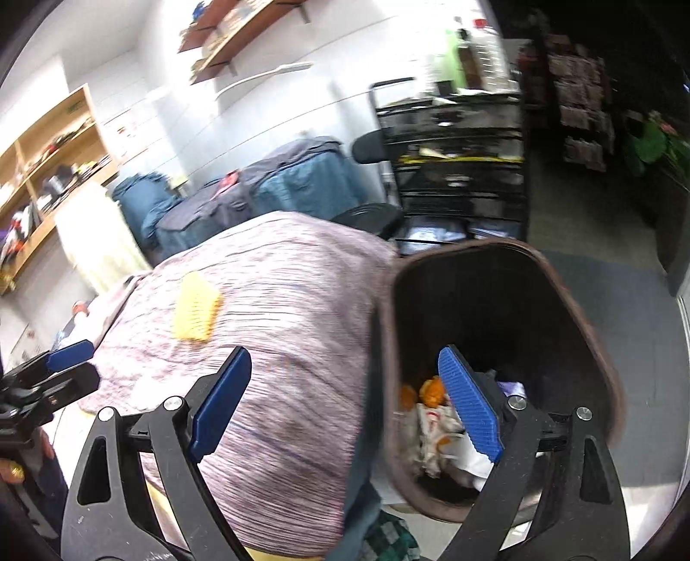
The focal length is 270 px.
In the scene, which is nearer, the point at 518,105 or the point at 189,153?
the point at 518,105

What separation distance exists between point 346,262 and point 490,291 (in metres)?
0.210

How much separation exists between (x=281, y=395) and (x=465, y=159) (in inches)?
22.32

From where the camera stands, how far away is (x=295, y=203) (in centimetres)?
93.4

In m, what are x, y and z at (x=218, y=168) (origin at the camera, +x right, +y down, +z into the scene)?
(-1.126, -0.976, 2.005)

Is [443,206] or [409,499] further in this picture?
[443,206]

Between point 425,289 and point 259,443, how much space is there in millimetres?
271

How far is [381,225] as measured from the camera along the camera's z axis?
84.8cm

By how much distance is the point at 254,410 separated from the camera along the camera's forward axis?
172 millimetres

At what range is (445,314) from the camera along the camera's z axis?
1.224 feet

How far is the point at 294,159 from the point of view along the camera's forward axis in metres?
0.962

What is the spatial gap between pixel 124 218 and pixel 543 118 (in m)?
4.279

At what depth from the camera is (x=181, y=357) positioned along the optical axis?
320mm

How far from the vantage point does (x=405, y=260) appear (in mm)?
325

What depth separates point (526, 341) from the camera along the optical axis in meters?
0.312

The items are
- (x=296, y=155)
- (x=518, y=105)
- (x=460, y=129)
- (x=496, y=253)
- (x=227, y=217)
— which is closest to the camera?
(x=496, y=253)

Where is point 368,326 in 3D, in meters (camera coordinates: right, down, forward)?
(0.027, 0.059, 0.331)
